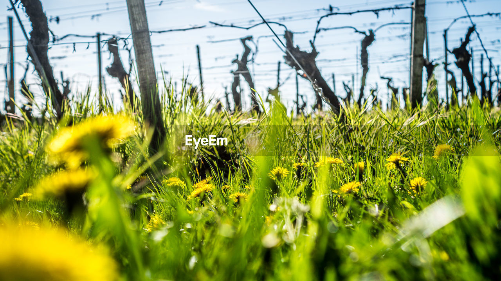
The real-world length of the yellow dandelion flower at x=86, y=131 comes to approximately 0.04 meters.
